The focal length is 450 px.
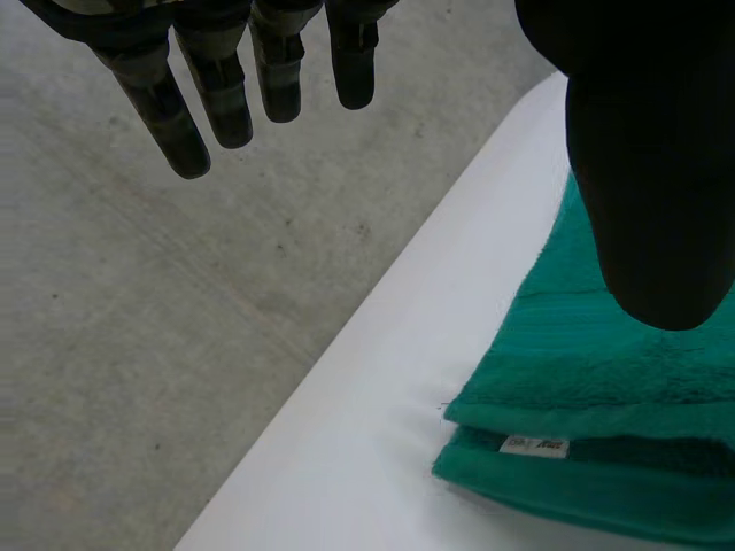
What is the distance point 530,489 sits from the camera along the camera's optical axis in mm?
219

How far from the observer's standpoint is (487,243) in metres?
0.48

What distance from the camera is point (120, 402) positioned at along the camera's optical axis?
56.9 centimetres

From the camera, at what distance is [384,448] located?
0.35m

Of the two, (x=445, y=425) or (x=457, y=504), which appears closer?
(x=457, y=504)

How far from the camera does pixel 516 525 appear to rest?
21.7 cm

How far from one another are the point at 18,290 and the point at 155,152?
0.786 ft

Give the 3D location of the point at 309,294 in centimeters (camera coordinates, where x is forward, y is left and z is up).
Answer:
(67.8, 8.9, -2.3)

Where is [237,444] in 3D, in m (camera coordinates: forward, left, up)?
(0.620, 0.181, -0.229)

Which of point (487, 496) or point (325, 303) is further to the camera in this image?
point (325, 303)

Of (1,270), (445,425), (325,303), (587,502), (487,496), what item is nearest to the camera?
(587,502)

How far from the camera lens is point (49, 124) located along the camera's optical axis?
0.56 m

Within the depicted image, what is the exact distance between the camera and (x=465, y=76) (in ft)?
2.70

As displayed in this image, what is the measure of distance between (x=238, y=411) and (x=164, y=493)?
0.438ft

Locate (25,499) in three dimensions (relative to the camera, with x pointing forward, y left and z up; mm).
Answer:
(524, 401, -259)

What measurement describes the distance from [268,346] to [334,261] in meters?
0.16

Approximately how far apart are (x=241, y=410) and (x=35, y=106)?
471 mm

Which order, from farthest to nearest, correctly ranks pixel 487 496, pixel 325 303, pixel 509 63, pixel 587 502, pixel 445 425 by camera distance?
pixel 509 63 > pixel 325 303 > pixel 445 425 > pixel 487 496 > pixel 587 502

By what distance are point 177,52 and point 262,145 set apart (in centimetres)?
16.9

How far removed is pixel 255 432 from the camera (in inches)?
24.83

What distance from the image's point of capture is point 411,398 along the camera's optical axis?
1.226ft

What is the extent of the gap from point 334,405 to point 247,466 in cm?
17.8

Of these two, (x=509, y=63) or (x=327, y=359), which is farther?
(x=509, y=63)
